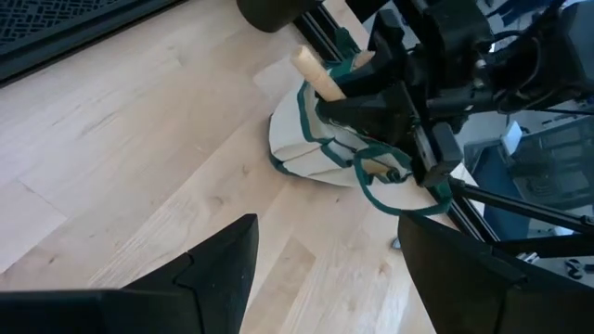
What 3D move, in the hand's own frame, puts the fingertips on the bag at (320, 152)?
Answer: 1.3 cm right / 4.3 cm down / 23.2 cm forward
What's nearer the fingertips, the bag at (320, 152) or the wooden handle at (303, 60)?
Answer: The wooden handle
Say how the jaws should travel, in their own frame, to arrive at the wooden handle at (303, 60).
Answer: 0.7 cm left / 5.6 cm up / 14.2 cm forward
